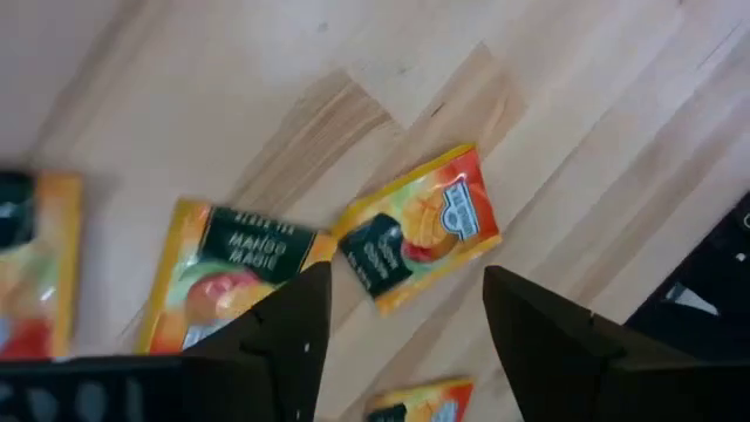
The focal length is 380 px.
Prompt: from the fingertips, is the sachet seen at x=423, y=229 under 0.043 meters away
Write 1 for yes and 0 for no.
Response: 0

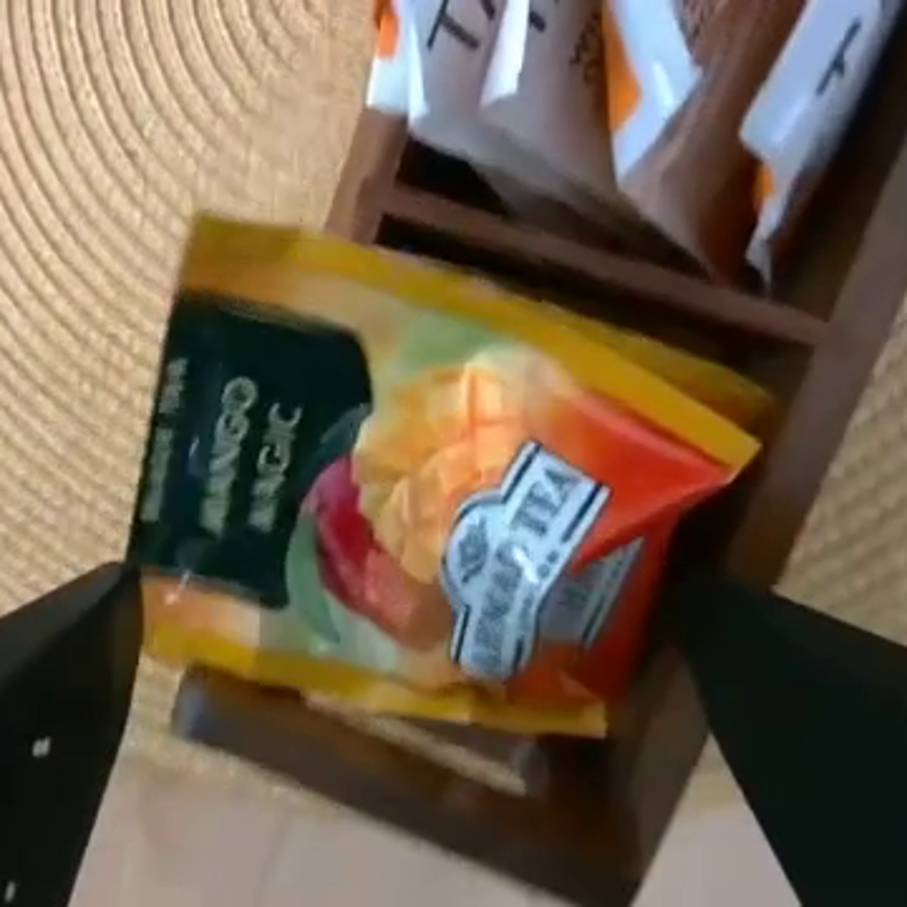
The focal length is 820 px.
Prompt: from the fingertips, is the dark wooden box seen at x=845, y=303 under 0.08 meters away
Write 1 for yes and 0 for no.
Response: 1

